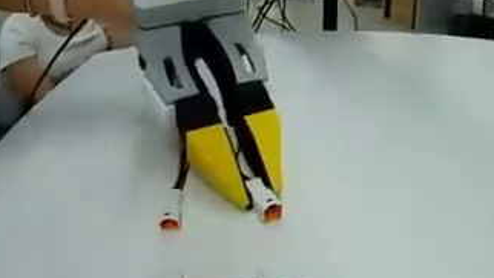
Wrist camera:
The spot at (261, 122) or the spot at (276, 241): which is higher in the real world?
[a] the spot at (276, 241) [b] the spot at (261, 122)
[b]
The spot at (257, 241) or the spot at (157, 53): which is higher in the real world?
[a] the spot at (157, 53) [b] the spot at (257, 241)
[a]
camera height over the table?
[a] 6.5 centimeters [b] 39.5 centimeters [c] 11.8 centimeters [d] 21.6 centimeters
[c]
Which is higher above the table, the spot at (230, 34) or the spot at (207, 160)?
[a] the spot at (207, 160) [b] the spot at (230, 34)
[b]
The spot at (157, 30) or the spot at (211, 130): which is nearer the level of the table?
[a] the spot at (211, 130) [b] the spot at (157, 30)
[a]
